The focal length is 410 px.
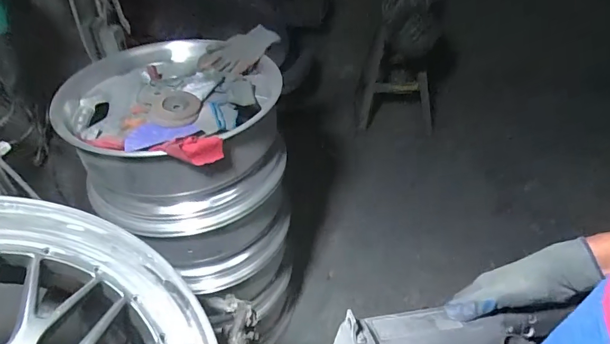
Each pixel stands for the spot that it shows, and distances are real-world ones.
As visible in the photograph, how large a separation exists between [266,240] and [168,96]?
0.447 m

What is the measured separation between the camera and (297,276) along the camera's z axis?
1.481 metres

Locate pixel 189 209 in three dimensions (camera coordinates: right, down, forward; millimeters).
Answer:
(-248, 81, 884)

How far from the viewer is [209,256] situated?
0.976 metres

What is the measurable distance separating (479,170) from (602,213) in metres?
0.582

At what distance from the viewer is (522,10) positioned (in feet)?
4.751

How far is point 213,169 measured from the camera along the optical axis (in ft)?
2.717

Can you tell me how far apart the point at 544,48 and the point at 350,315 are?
159.6 centimetres

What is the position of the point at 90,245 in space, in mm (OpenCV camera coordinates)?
(-293, 101, 561)

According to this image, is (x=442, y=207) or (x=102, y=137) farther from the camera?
(x=442, y=207)

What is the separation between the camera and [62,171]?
1.155 metres

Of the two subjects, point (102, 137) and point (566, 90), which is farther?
point (566, 90)

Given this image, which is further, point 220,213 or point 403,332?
point 220,213

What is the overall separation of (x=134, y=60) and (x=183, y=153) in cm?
42.6

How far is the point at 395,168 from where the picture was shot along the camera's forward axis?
6.573 feet

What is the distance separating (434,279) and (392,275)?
7.30 inches

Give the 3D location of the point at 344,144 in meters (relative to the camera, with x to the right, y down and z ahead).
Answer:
(0.188, -0.131, 1.943)

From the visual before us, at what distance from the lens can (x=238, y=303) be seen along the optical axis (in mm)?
661

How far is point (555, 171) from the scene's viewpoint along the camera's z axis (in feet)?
6.495

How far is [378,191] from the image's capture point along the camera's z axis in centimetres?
197.1

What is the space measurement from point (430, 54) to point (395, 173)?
0.616m

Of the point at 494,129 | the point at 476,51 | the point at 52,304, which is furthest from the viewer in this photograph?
the point at 494,129

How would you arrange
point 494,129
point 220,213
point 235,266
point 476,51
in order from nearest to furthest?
1. point 220,213
2. point 235,266
3. point 476,51
4. point 494,129
